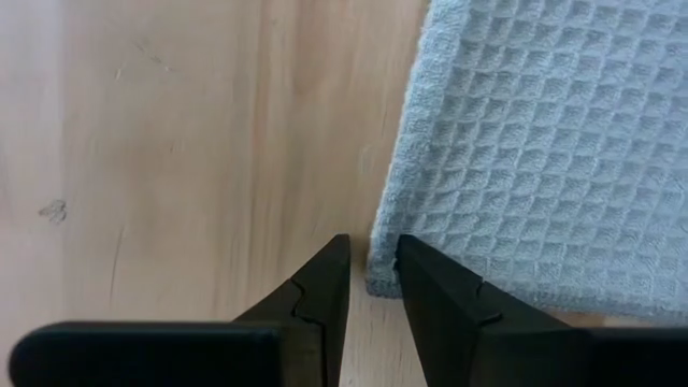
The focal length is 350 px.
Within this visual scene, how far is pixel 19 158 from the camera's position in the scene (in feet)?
0.305

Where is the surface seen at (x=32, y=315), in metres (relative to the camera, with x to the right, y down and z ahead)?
(-0.094, 0.035, 0.103)

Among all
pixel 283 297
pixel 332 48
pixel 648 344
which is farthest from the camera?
pixel 332 48

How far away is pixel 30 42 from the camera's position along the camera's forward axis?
0.087 metres

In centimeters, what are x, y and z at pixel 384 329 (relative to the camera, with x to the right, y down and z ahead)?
(1.2, 4.2, 11.1)

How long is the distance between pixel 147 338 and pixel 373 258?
0.249ft

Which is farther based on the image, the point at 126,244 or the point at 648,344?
the point at 126,244

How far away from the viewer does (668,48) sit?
9.5 cm

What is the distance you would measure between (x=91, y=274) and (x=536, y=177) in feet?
0.441

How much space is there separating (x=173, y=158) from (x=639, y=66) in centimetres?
13.3

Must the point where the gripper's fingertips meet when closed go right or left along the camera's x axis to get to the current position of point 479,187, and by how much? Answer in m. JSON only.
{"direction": "right", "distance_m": 0.029}

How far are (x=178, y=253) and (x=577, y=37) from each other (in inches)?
5.05

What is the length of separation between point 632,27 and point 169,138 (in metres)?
0.130

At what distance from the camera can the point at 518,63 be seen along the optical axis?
96 mm

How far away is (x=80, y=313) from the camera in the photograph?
4.08 inches

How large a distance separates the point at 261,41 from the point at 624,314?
0.139 metres

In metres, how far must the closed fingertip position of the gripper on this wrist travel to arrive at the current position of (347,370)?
0.039

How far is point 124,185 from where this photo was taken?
3.80 inches

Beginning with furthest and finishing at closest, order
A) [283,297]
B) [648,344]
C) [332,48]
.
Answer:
[332,48], [283,297], [648,344]

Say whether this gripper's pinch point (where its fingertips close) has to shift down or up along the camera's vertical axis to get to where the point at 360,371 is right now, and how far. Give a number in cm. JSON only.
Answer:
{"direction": "down", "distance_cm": 3.8}

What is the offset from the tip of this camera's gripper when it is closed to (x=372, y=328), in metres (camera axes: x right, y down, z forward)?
(-0.002, 0.023, 0.001)

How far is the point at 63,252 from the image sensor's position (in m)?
0.099

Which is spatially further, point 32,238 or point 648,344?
point 32,238

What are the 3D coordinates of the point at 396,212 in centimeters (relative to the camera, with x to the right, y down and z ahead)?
(1.4, 0.4, 10.2)

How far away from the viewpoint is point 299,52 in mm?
92

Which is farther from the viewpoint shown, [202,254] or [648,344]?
[202,254]

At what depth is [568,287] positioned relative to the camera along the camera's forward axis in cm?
11.0
